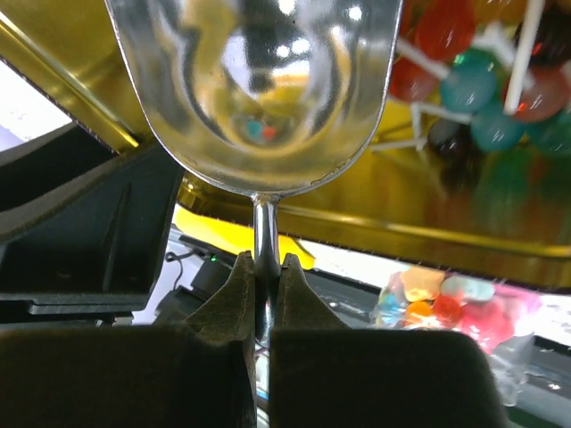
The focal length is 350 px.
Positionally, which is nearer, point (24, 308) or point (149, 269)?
point (24, 308)

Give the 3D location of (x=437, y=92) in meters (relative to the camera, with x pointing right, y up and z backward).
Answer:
(0.046, 0.038, -0.107)

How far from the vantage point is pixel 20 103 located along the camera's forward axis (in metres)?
0.363

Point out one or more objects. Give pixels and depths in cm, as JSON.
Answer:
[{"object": "shiny metal scoop", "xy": [253, 80], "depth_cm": 7.8}]

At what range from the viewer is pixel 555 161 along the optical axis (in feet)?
0.341

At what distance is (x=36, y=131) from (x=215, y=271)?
297 mm

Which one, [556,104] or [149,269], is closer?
[556,104]

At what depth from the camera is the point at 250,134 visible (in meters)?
0.087

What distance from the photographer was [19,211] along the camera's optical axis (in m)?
0.135

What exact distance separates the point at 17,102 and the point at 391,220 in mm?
421

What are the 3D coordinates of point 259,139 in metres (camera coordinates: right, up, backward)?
(-0.007, 0.019, -0.088)

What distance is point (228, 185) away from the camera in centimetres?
9.7

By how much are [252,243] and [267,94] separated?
0.756ft

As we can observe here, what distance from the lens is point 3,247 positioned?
0.125 m

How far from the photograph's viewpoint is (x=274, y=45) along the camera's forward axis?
2.88 inches

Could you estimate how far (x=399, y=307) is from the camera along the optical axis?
0.639 feet

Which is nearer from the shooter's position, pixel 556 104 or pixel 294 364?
pixel 294 364

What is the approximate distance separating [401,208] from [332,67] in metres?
0.067
